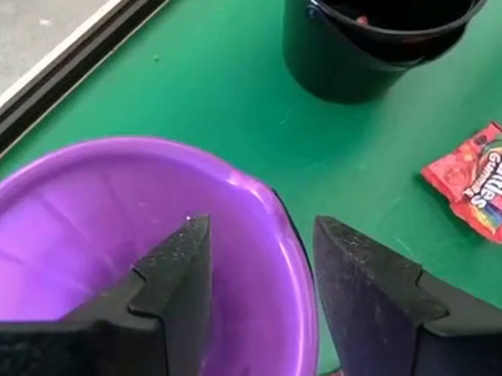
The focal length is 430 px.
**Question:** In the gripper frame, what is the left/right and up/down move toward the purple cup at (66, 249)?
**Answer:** left by 4.2 inches, then down by 3.2 inches

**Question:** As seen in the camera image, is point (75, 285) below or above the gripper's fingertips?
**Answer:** below

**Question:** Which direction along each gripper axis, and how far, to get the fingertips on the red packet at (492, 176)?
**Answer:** right by 7.9 inches, then down by 2.9 inches, then forward by 8.6 inches

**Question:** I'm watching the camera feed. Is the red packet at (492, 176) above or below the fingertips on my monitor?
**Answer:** above

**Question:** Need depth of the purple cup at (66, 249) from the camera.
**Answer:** about 10.0 inches

